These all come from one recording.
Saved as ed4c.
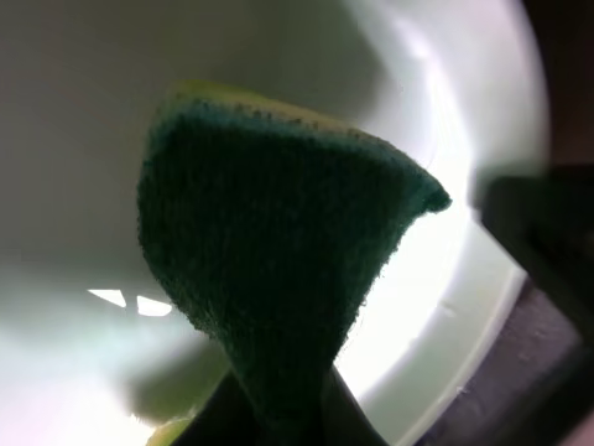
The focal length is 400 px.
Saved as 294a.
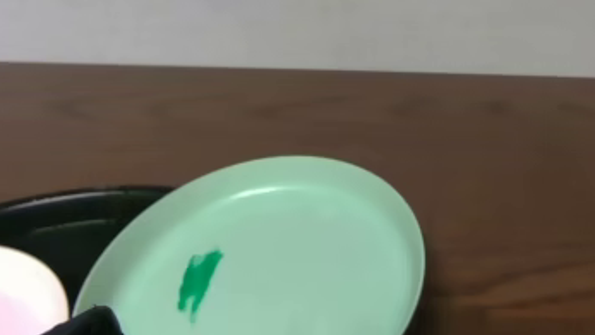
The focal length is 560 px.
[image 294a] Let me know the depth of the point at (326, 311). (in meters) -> Somewhere near 0.296 metres.
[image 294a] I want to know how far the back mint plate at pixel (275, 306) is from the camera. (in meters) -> 0.307 metres from the camera.
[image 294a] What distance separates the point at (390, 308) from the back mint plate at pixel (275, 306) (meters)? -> They're about 0.065 metres apart.
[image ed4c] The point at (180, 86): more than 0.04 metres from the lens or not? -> yes
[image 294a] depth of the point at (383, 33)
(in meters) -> Estimated at 0.570 metres.
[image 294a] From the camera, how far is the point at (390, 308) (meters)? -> Estimated at 0.277 metres.
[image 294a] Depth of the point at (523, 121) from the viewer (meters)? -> The camera is 0.489 metres from the point at (523, 121).
